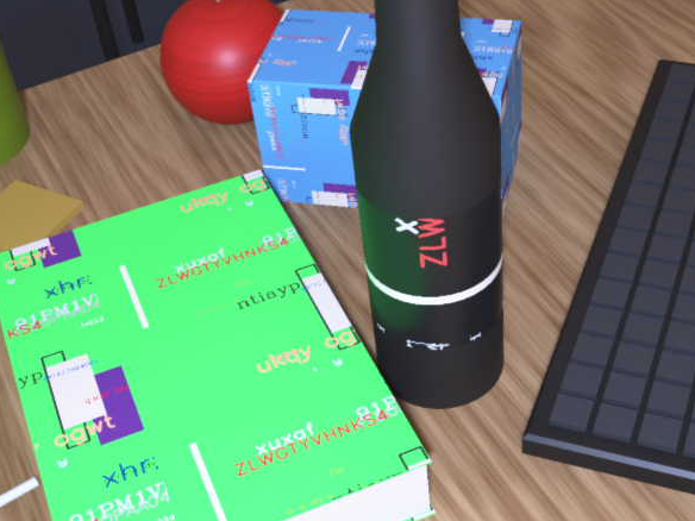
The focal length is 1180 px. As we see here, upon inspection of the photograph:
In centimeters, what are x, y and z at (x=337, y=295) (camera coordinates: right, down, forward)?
(-0.5, 1.8, 60.0)

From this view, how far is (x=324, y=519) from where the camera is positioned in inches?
18.60

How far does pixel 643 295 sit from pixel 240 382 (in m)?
0.194

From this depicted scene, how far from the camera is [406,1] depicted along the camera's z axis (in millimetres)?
414

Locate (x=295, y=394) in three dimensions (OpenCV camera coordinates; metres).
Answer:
(-0.022, 0.058, 0.506)

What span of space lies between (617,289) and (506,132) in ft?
0.345

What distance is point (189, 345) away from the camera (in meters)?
0.534

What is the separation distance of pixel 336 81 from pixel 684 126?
0.657 ft

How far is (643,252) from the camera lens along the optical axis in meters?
0.581

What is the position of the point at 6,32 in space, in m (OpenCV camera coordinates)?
(-0.778, -0.520, 2.715)

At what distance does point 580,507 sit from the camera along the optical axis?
0.492 metres

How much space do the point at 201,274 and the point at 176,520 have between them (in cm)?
14.2

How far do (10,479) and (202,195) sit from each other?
173mm

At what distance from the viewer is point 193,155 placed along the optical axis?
701 mm

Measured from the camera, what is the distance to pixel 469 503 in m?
0.499

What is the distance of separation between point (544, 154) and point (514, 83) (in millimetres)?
60

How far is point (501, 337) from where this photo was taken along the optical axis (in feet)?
1.756

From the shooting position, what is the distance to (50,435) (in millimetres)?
503
